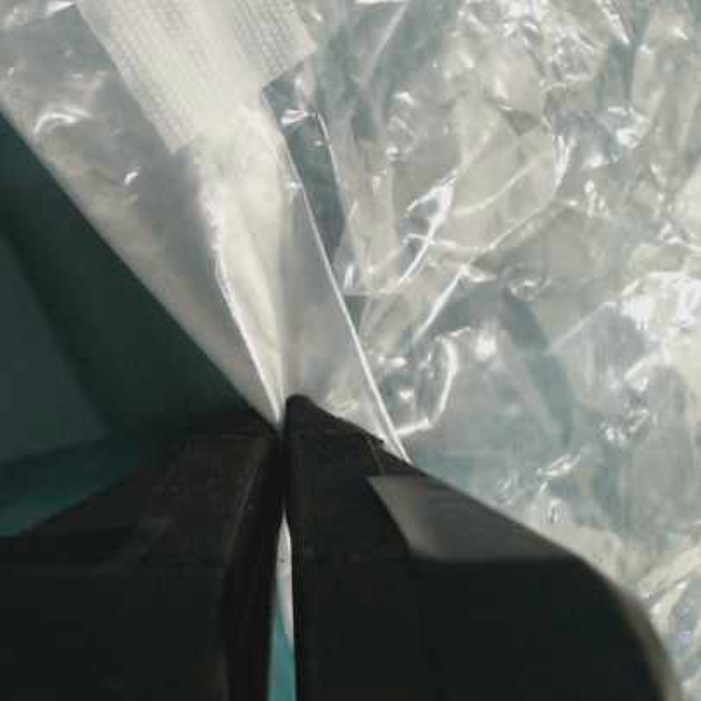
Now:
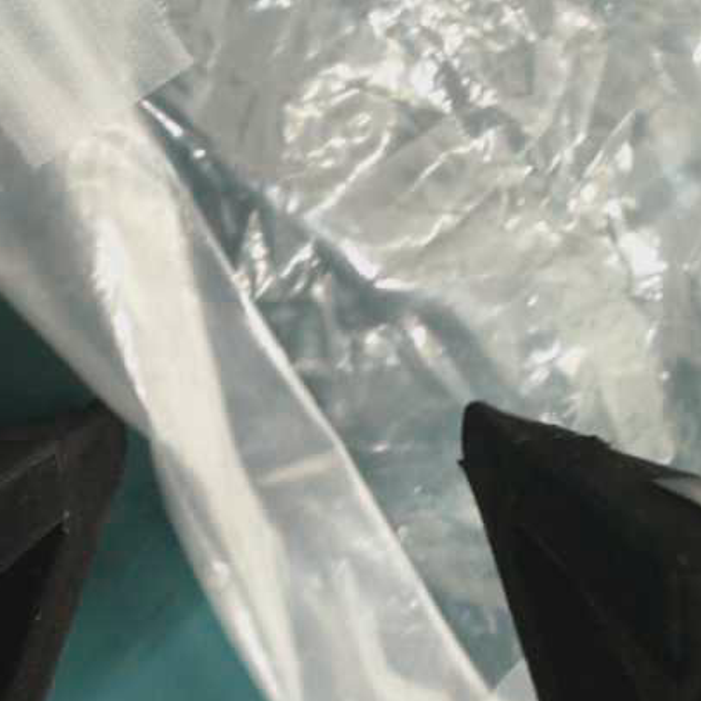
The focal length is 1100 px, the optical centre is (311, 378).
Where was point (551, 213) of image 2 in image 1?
[641, 219]
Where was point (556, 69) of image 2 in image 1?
[655, 79]
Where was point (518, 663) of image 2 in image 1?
hidden
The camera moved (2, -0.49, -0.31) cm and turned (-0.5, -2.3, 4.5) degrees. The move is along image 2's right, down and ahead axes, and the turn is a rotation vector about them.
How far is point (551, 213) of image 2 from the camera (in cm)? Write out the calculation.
Same point in image 1: (641, 219)
Lens distortion: small
Without the rotation = (641, 219) rotated by (0.5, 2.3, -4.5) degrees = (676, 180)
Shift in x = 676 − 551 = 125 px
Pixels from centre = 676 − 311 = 365 px
Depth = (focal length × move right − pixels from centre × move ahead) ÷ shift = (1100 × 2 − 365 × (-0.31)) ÷ 125 = (2200 − (-113.15)) ÷ 125 = 2313.15 ÷ 125 = 18.5 cm
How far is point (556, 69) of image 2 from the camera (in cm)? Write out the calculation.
Same point in image 1: (655, 79)
Lens distortion: small
Without the rotation = (655, 79) rotated by (0.5, 2.3, -4.5) degrees = (680, 36)
Shift in x = 680 − 556 = 124 px
Pixels from centre = 680 − 311 = 369 px
Depth = (focal length × move right − pixels from centre × move ahead) ÷ shift = (1100 × 2 − 369 × (-0.31)) ÷ 124 = (2200 − (-114.39)) ÷ 124 = 2314.39 ÷ 124 = 18.7 cm
